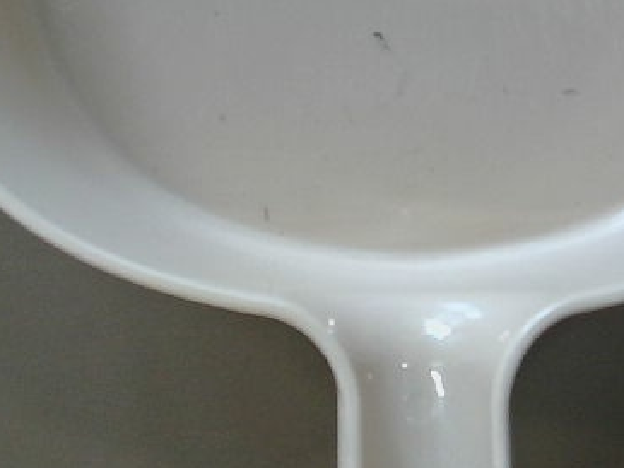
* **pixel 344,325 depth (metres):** 0.143
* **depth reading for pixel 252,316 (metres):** 0.232
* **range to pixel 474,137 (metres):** 0.208
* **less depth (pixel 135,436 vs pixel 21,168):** pixel 21,168
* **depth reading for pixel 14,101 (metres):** 0.197
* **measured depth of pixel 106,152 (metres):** 0.210
